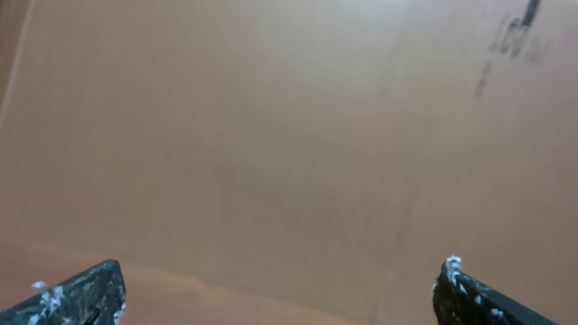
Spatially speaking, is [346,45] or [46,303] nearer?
[46,303]

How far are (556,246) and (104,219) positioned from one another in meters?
0.949

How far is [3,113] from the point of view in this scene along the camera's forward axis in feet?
1.925

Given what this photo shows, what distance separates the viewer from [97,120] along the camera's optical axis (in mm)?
600

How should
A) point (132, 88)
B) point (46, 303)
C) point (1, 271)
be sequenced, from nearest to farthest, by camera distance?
point (46, 303) → point (1, 271) → point (132, 88)

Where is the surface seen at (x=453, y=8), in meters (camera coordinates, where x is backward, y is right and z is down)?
(-0.629, 0.322, -0.302)

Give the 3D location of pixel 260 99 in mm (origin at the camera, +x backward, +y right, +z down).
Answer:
(-618, -54, -121)

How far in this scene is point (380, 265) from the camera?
668 millimetres

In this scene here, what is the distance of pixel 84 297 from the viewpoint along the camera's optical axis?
0.075 metres

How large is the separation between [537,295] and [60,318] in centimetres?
90.8

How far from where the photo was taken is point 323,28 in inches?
24.21

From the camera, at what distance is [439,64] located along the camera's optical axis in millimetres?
638

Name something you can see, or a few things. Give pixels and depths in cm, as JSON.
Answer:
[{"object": "plain brown cardboard wall", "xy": [263, 137], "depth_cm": 62.5}]

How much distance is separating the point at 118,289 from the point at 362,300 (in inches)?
26.20

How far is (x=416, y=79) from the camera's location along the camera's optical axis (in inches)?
25.11

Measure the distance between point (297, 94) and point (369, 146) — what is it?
17.7cm

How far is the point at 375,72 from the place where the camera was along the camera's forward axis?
630 mm

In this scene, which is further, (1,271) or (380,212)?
(380,212)
